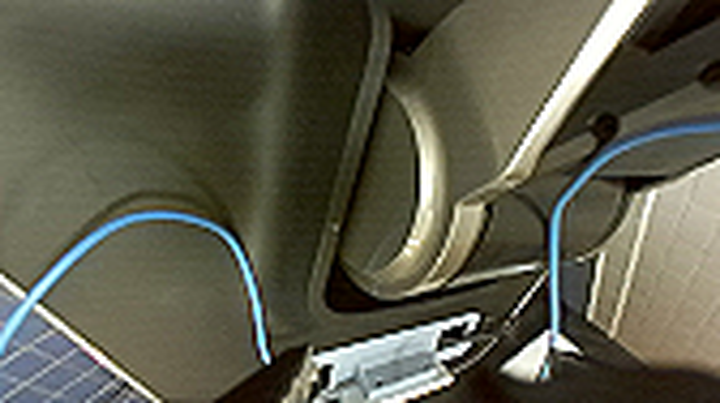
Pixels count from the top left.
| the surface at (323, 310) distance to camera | 0.243 m |
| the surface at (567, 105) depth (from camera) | 0.132 m |
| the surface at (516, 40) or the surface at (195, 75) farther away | the surface at (195, 75) |
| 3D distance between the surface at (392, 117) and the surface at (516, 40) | 0.062 m |
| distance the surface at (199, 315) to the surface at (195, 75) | 0.137 m |
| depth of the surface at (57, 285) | 0.183 m |
